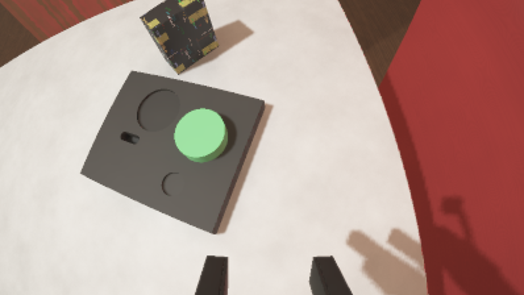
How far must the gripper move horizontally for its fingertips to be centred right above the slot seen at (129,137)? 8.0 inches
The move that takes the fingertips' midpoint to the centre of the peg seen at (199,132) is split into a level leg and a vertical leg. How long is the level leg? 5.4 inches
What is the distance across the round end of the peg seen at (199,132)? 2.0 inches
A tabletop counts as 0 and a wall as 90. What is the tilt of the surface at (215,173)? 0 degrees
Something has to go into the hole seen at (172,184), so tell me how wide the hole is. 1.0 inches
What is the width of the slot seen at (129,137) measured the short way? 0.4 inches
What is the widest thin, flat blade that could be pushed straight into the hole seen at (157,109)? 2.2 inches
